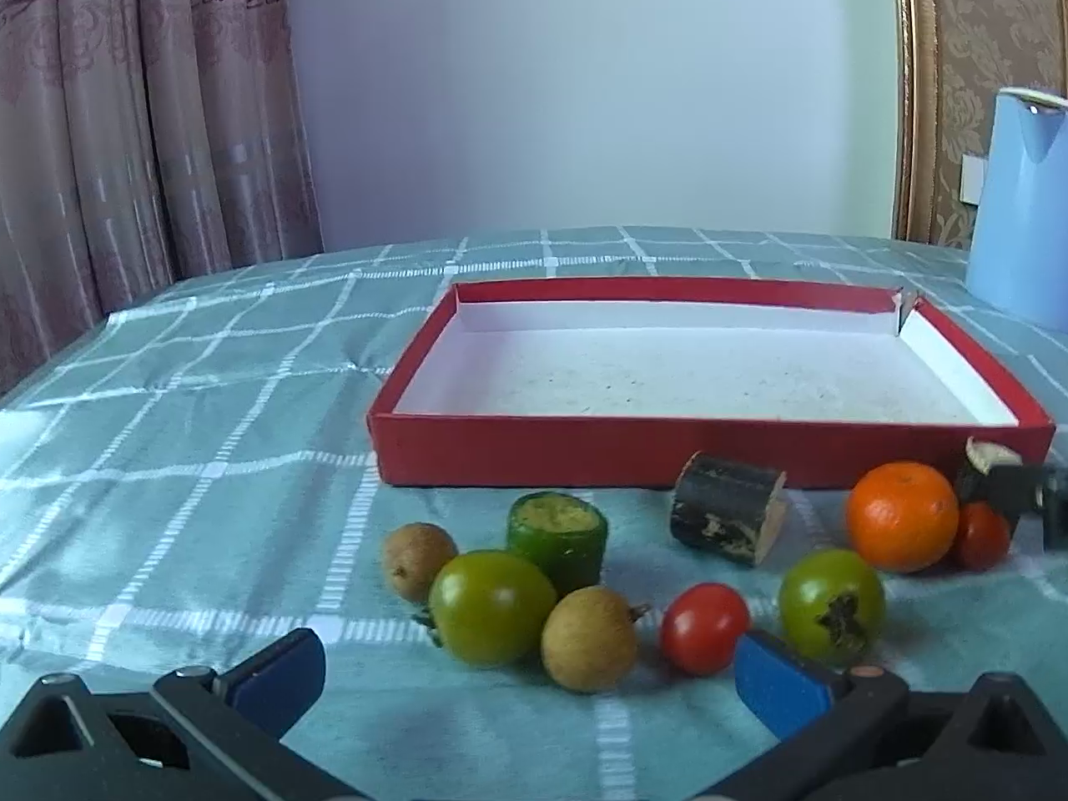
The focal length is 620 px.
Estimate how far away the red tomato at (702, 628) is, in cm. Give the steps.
Physical size ≈ 2.8 cm
Edges: (681, 669), (725, 585)
Size in the image = √((725 - 681)² + (669 - 585)²) = 95 px
Depth = focal length · physical size / size in the image = 620 · 2.8 / 95 = 18.3 cm
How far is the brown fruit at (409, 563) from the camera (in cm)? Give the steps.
Physical size ≈ 2.6 cm
Edges: (392, 589), (435, 525)
Size in the image = √((435 - 392)² + (589 - 525)²) = 77 px
Depth = focal length · physical size / size in the image = 620 · 2.6 / 77 = 20.9 cm
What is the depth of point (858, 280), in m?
0.505
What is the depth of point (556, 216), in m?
1.191
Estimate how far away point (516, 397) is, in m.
0.325
